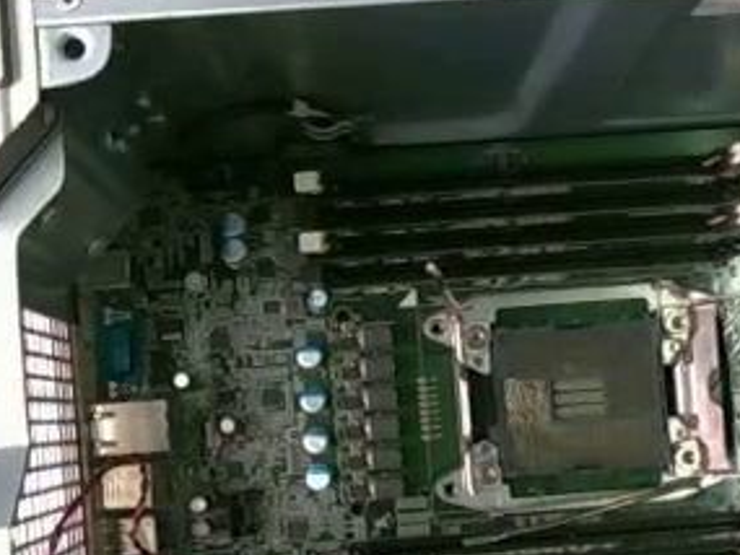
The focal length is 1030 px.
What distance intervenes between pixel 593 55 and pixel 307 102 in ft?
0.274

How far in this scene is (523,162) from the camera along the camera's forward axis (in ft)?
1.199

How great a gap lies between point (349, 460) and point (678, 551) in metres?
0.118

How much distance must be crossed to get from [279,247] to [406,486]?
0.093m

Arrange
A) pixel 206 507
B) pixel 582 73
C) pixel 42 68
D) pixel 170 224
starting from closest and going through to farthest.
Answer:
pixel 42 68
pixel 582 73
pixel 206 507
pixel 170 224

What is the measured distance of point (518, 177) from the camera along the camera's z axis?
0.363 m

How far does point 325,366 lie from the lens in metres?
0.353

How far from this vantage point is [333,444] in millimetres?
349

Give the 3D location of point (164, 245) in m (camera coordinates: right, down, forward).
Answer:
(-0.071, -0.011, 0.359)

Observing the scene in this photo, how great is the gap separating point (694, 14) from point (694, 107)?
96 mm

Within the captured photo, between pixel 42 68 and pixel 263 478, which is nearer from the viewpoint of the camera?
pixel 42 68

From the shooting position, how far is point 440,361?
35.4 centimetres

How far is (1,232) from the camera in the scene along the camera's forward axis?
0.729 ft

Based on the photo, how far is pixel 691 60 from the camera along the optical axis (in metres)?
0.296

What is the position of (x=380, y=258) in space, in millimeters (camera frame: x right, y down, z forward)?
(4, -6, 358)

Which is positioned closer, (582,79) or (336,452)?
(582,79)

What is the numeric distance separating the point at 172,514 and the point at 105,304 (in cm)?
7.4

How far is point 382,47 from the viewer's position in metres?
0.253

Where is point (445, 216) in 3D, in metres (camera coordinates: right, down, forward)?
(0.026, -0.020, 0.360)

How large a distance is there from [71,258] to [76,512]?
0.079 metres

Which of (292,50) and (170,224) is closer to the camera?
(292,50)

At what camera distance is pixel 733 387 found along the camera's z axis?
356 millimetres

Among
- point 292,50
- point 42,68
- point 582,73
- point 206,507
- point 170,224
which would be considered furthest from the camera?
point 170,224
